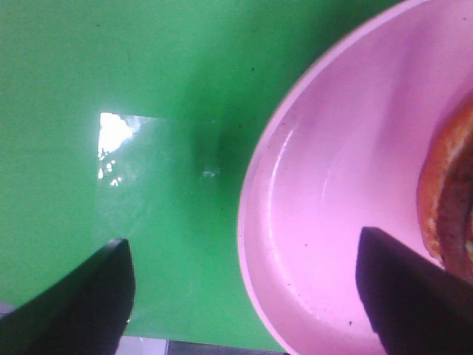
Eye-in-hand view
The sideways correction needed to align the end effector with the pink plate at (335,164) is 1.9 in right.
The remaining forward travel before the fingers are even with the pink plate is 2.4 in.
